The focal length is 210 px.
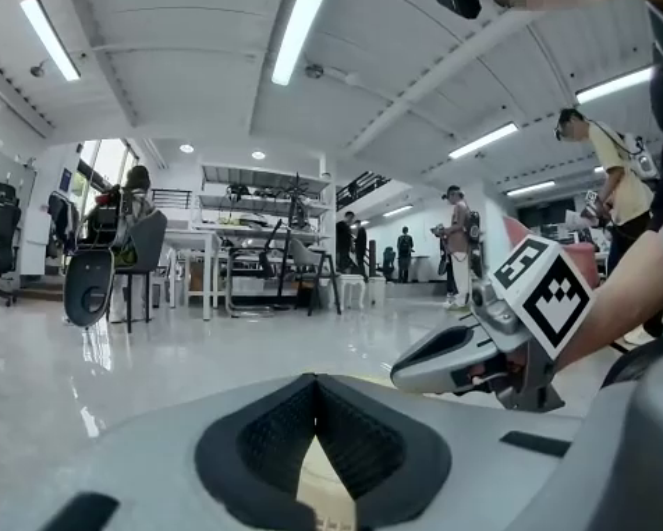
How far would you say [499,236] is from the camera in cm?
476.1

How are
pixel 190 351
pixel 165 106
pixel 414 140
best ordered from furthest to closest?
1. pixel 414 140
2. pixel 165 106
3. pixel 190 351

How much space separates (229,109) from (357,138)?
2.247 meters

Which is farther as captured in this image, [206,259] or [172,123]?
[172,123]

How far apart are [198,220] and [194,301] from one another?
1155 millimetres

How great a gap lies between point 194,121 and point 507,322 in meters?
4.322

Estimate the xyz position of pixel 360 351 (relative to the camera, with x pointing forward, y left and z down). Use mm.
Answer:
(1070, -156, 458)

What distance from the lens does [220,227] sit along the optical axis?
2.446 metres

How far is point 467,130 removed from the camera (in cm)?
304.2

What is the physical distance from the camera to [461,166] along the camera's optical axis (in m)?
4.231

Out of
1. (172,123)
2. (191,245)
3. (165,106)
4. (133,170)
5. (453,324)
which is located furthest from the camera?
(172,123)

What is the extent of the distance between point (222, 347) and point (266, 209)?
2.493m

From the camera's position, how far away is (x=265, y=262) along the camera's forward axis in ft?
6.732

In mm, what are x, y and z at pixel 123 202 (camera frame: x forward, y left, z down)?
(932, 1283, -405)

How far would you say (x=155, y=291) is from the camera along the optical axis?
6.497 ft

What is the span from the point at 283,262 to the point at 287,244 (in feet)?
0.752

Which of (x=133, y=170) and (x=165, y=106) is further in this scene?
(x=165, y=106)

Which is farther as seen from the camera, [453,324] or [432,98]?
[432,98]

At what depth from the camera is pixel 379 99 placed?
262.8 cm

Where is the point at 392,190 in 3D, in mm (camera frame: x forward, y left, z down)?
(5604, -1687, -2077)

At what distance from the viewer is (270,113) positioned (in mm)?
2848

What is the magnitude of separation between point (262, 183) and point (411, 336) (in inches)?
116.92

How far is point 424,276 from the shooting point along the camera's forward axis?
5.874 meters
